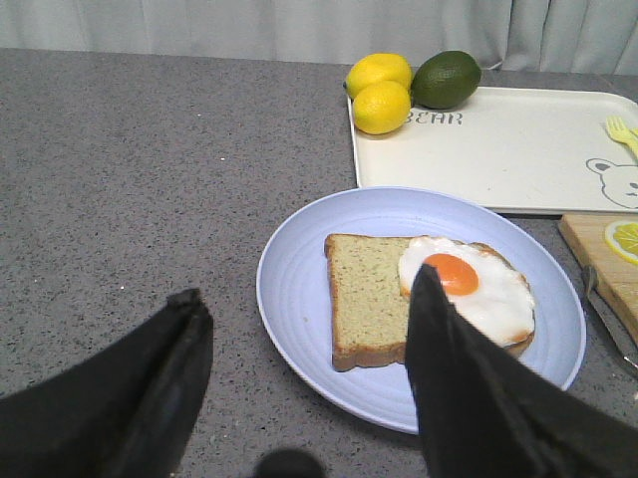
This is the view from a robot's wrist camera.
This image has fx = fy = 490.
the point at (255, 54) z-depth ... 72.4 centimeters.
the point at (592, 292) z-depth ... 38.0 centimeters.
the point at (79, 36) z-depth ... 70.7 centimeters.
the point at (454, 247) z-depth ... 37.1 centimeters.
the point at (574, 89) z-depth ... 69.8 centimeters.
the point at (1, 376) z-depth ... 30.8 centimeters.
